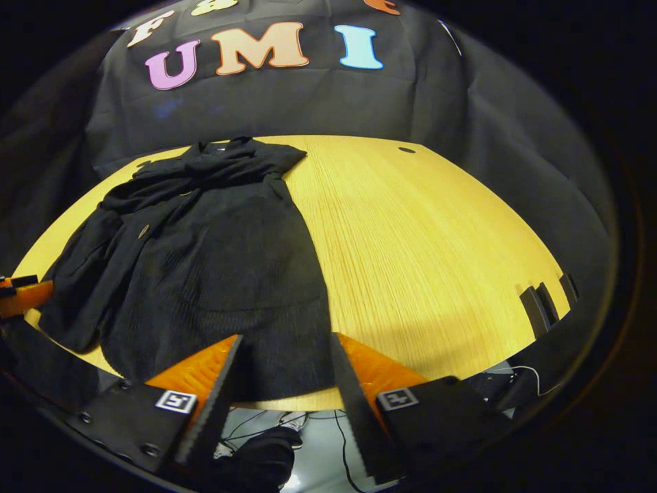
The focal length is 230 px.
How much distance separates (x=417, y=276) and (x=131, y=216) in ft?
1.279

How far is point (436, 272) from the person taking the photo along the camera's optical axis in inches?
8.55

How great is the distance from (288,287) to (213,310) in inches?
2.64

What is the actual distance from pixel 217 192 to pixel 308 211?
15.6cm

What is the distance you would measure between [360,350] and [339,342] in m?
0.016

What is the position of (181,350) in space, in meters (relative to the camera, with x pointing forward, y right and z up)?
(0.120, -0.103, -0.085)

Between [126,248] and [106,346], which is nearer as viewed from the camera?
[106,346]

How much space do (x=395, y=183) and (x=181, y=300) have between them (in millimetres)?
387

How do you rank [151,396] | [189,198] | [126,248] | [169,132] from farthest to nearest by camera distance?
[169,132] → [189,198] → [126,248] → [151,396]

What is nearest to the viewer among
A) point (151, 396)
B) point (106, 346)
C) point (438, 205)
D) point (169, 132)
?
point (151, 396)

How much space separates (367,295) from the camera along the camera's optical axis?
18.7 centimetres

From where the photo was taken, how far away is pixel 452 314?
0.177 m

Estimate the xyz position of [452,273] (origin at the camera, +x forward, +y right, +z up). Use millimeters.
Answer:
(219, 138, -29)

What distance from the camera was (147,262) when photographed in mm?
176

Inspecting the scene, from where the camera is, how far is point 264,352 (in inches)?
5.38

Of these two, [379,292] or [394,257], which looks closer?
[379,292]

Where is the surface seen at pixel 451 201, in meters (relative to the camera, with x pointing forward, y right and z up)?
(0.364, 0.228, 0.096)

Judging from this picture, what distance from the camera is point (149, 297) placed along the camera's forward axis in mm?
150

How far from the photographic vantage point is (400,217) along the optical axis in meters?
0.295

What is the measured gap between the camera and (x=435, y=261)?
231mm

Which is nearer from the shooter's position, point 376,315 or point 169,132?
point 376,315

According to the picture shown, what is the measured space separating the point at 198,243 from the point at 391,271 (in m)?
0.202

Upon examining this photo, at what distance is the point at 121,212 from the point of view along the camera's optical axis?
245 millimetres
